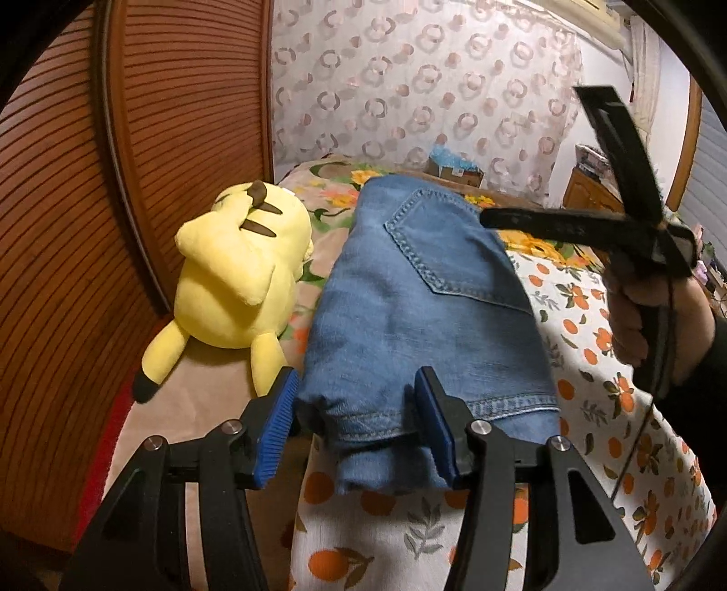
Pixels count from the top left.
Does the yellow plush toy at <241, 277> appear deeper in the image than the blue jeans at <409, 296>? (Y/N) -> Y
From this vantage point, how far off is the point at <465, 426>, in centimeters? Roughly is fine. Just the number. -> 8
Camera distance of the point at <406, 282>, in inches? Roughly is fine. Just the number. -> 7
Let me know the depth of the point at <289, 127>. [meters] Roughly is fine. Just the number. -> 1.67
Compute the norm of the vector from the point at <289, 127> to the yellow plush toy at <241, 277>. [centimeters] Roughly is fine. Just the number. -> 180
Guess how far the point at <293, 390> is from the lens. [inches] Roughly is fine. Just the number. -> 4
